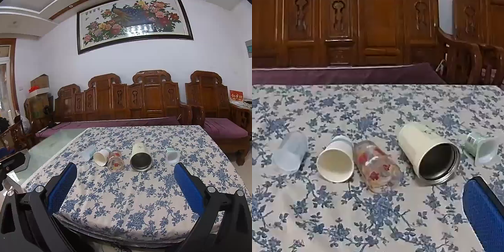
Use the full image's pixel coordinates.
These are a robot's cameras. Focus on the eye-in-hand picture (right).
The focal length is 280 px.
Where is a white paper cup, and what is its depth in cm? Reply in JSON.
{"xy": [336, 161], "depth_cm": 50.7}
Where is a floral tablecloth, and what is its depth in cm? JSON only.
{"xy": [352, 248], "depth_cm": 37.3}
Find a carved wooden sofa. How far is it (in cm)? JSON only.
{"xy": [307, 30], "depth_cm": 157.4}
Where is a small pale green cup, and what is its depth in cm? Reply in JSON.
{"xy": [482, 147], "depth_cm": 54.7}
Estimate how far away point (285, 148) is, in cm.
55.2
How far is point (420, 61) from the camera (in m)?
1.605
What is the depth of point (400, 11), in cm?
155.9
